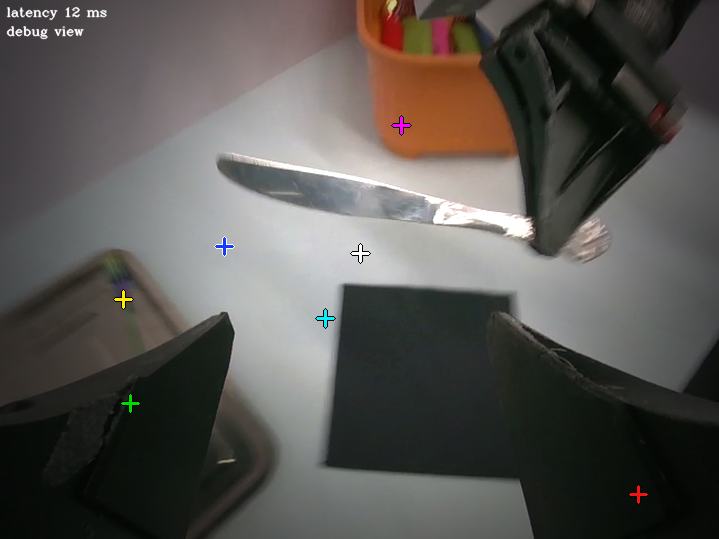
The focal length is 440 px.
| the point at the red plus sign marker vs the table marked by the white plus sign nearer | point at the red plus sign marker |
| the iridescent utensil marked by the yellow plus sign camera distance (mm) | 512 |
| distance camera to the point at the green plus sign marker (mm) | 85 |
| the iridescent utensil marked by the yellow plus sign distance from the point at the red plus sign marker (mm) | 550 |
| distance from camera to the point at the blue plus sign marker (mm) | 544 |
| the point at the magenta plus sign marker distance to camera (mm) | 562 |
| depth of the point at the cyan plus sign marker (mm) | 491 |
